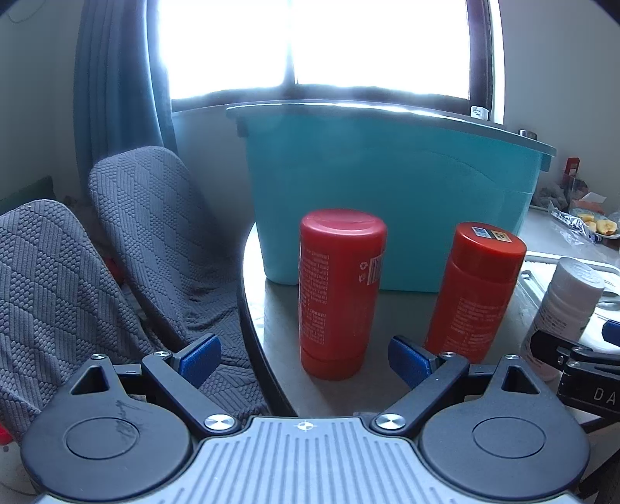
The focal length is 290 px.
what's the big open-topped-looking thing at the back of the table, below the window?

It's a large plastic storage tub.

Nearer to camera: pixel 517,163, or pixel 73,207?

pixel 517,163

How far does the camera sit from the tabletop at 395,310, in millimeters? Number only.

268

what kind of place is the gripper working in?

It's an indoor room with a table and chairs beside a bright window.

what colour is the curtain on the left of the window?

The curtain is blue.

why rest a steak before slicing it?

Resting lets the juices settle so less runs out when you cut it.

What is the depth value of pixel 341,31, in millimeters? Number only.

799

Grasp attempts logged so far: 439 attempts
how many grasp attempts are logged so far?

439 attempts

